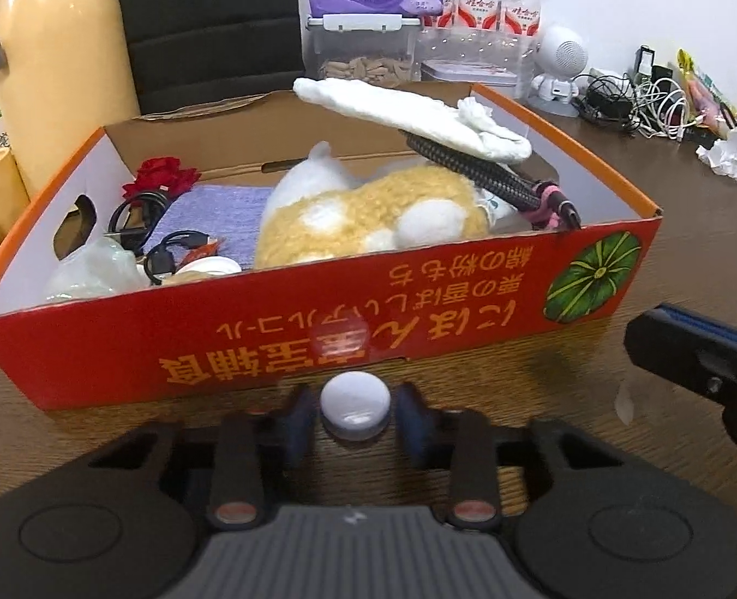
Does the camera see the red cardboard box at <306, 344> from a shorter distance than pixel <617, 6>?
Yep.
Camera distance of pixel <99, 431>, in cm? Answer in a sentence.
Relative to the camera, pixel <99, 431> sits at a depth of 15.3 cm.
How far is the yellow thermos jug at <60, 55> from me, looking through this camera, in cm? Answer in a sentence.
The yellow thermos jug at <60, 55> sits 21.1 cm from the camera.
